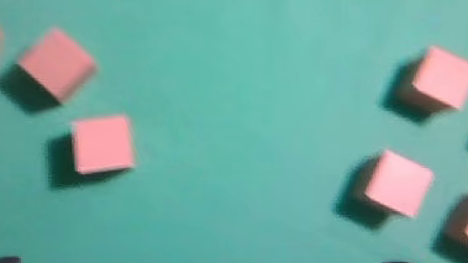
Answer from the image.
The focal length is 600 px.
<question>Sweeping upward from the bottom border of the picture, would the pinkish-red cube at pixel (x=101, y=140) be reached before the gripped cube at pixel (x=58, y=63)?</question>
<answer>yes</answer>
<question>Suppose the photo fades out column by column, beginning on the right. Is the gripped cube at pixel (x=58, y=63) gone before the middle of the picture?</question>
<answer>no</answer>
<question>Someone sharing the camera's viewpoint is told to glance toward the gripped cube at pixel (x=58, y=63). With 12 o'clock straight ahead, should they glance nearer 9 o'clock or 3 o'clock?</question>
<answer>9 o'clock</answer>
<question>If your eyes travel down the frame, which of the gripped cube at pixel (x=58, y=63) or the pinkish-red cube at pixel (x=101, y=140) is the final one they meet?</question>
<answer>the pinkish-red cube</answer>
